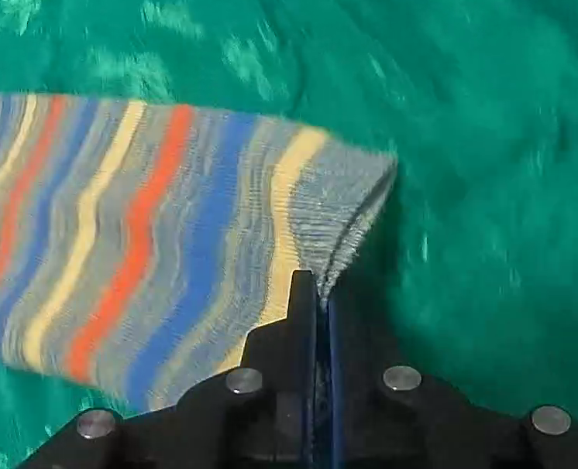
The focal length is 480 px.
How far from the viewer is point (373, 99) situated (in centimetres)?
15.4

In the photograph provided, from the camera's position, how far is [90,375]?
0.15 m

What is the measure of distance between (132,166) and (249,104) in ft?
0.16

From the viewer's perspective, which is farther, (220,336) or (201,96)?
(201,96)

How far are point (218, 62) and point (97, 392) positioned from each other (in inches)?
5.23

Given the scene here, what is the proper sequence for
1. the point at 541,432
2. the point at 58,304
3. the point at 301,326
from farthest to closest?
1. the point at 58,304
2. the point at 301,326
3. the point at 541,432

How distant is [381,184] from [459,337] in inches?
1.98

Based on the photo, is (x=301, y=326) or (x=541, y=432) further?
(x=301, y=326)

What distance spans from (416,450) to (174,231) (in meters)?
0.11

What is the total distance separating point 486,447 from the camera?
66mm

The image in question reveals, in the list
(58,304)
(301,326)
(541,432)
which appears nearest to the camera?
(541,432)

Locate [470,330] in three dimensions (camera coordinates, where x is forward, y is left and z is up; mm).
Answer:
(121, -48, -27)

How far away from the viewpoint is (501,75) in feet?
0.47

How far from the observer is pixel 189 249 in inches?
5.93

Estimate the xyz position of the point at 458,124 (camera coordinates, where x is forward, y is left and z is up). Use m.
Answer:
(0.142, -0.053, 0.034)

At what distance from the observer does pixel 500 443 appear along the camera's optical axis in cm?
6.7

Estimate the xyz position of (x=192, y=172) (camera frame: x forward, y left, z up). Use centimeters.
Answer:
(16.1, 3.3, 2.0)

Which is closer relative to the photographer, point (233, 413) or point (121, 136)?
point (233, 413)

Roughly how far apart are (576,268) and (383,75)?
0.296 ft

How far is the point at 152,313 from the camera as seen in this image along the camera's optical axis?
0.484 ft

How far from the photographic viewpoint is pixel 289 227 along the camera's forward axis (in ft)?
0.46

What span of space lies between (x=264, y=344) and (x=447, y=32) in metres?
0.13

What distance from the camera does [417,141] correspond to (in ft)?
0.47
